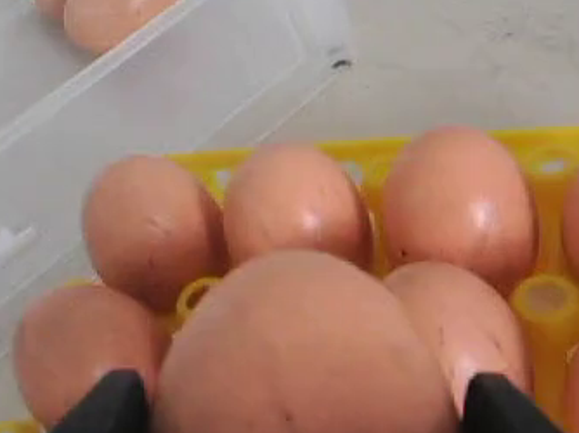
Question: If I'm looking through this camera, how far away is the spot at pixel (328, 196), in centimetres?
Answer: 23.2 centimetres.

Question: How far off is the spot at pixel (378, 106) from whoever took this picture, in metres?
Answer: 0.347 metres.

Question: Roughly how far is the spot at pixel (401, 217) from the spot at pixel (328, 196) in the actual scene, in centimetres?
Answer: 2.3 centimetres.

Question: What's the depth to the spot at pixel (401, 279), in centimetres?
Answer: 19.1 centimetres.

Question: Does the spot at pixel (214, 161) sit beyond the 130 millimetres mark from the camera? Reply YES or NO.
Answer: YES.

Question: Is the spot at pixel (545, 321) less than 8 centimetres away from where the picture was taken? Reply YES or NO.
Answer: NO.

